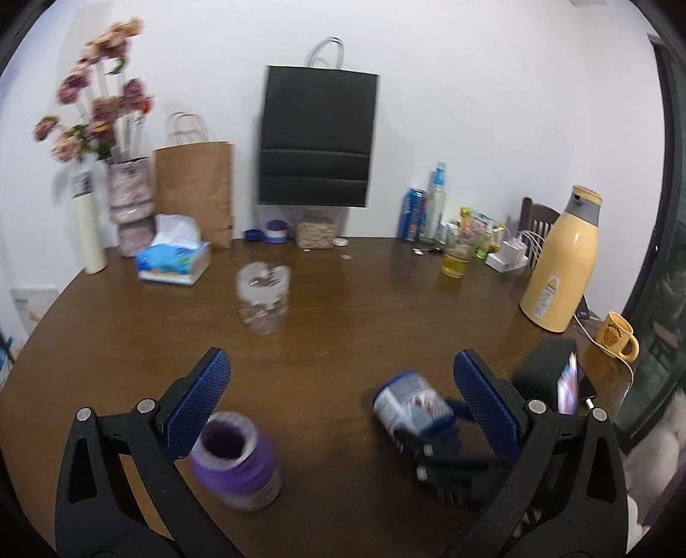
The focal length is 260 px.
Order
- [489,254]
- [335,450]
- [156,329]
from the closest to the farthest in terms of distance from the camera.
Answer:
[335,450] → [156,329] → [489,254]

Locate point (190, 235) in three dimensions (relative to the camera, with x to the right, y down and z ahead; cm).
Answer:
(-30.2, -7.4, 46.2)

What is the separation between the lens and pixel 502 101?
693mm

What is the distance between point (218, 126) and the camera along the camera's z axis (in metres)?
0.537

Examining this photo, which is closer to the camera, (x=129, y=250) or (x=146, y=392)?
(x=146, y=392)

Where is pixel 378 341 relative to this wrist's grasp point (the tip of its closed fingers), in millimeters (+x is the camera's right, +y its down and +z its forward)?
(55, 68, 255)

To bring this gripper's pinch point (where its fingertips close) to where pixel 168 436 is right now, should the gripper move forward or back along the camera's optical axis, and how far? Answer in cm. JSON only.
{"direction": "back", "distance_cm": 7.6}

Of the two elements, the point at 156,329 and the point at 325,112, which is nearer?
the point at 156,329

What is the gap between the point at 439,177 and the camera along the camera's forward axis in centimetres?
73.4

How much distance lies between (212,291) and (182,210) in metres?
0.264

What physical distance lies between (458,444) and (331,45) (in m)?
0.832

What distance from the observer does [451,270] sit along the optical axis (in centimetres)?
61.8

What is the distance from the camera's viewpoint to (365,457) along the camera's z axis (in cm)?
21.8

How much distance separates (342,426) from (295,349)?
135 millimetres

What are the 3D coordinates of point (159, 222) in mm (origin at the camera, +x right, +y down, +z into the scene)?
(-391, -109, 463)

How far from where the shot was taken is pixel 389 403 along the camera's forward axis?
232 millimetres

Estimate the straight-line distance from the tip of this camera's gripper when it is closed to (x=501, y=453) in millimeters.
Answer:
92

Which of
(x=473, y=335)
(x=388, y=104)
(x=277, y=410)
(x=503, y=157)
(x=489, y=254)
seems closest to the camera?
(x=277, y=410)

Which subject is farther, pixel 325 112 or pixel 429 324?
pixel 325 112

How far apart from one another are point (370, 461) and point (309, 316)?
0.253m

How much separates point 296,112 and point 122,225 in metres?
0.493

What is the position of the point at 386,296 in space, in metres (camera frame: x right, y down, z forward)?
(0.087, 0.045, 0.503)

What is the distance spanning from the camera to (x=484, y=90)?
65.9 cm

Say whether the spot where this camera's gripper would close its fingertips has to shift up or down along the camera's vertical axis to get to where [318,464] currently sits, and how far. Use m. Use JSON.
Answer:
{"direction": "down", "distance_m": 0.150}

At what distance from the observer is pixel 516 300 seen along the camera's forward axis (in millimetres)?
552

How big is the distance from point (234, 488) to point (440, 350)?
0.345 meters

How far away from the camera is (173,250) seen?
1.447 ft
